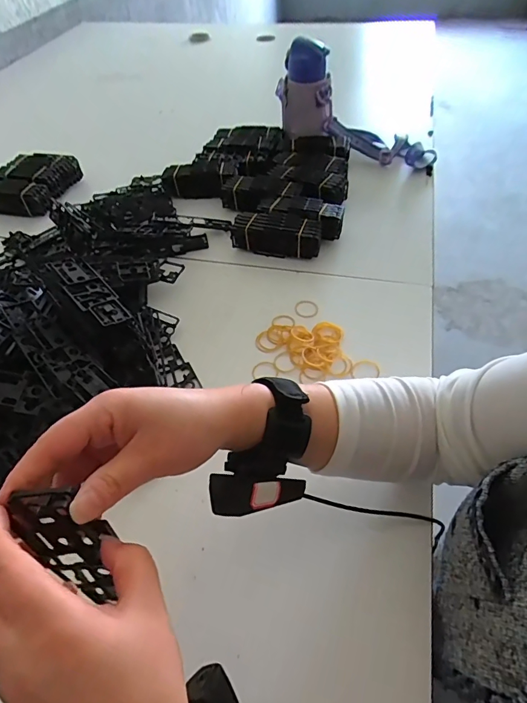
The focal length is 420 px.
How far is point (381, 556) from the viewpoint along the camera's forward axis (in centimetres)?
38.2

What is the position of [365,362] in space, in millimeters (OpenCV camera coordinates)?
(118, 13, 492)

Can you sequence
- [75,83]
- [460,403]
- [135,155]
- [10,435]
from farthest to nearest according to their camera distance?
1. [135,155]
2. [75,83]
3. [10,435]
4. [460,403]

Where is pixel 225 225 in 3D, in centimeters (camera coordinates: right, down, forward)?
(-6.1, -19.8, 67.1)

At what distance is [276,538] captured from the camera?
1.261ft

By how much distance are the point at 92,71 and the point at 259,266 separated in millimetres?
1352

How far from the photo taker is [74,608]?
187mm

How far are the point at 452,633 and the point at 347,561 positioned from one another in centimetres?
9.8

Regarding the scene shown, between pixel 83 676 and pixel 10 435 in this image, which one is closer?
pixel 83 676

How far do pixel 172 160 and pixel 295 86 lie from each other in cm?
113.7

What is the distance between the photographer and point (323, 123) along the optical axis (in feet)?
2.650

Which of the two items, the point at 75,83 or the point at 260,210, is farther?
the point at 75,83

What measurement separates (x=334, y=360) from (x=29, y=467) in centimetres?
33.9

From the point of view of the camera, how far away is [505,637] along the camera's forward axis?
236 millimetres

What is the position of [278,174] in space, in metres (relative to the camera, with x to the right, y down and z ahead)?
(0.024, -0.292, 0.702)

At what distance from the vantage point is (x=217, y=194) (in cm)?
70.6

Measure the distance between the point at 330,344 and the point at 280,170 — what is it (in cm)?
36.6

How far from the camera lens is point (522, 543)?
0.253m

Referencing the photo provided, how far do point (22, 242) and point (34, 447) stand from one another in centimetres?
54.5

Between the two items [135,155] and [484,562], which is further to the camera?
[135,155]

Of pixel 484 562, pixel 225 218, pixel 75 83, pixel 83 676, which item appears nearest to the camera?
pixel 83 676

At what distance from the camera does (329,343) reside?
1.660 feet

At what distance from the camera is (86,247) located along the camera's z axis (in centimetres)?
63.0
